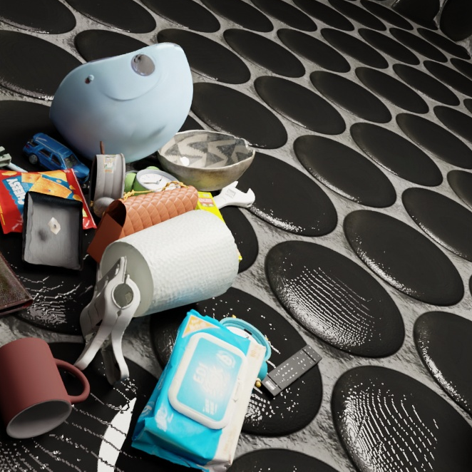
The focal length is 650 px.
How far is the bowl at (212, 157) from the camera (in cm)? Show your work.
Edge pixels: (157, 152), (248, 168)
Real size across the view ≈ 17.1 cm
Apparent size = √((248 - 157)² + (168 - 152)²) = 92 px
Distance = focal length × real size / apparent size = 650 × 17.1 / 92 = 120.8 cm
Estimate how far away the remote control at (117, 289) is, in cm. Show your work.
Edge pixels: (120, 257), (120, 309)
Real size across the view ≈ 7.5 cm
Apparent size = 309 - 257 = 52 px
Distance = focal length × real size / apparent size = 650 × 7.5 / 52 = 93.8 cm
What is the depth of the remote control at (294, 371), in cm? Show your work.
Edge pixels: (265, 389), (315, 350)
Real size across the view ≈ 9.1 cm
Apparent size = √((315 - 265)² + (389 - 350)²) = 63 px
Distance = focal length × real size / apparent size = 650 × 9.1 / 63 = 93.9 cm
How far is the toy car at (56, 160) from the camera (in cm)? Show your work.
Edge pixels: (24, 145), (89, 170)
Real size across the view ≈ 11.7 cm
Apparent size = √((89 - 24)² + (170 - 145)²) = 70 px
Distance = focal length × real size / apparent size = 650 × 11.7 / 70 = 108.6 cm
